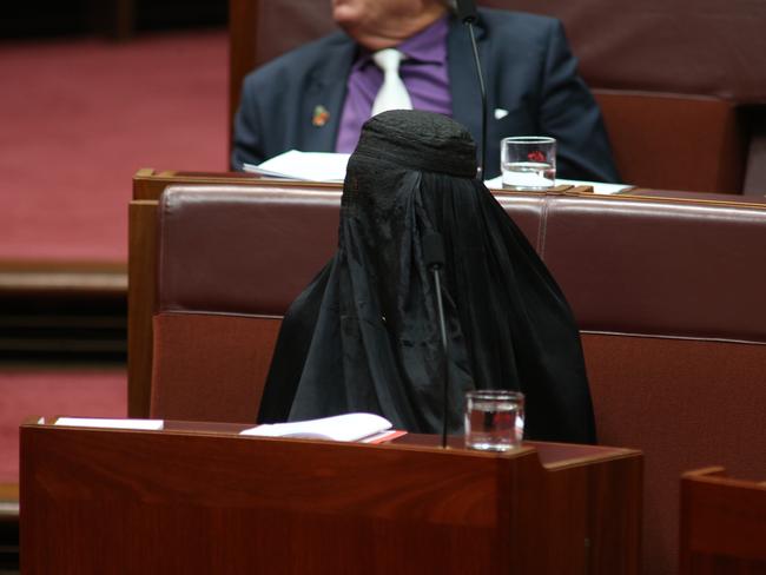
length estimate for the microphone seen at (435,268) (metres)	0.3
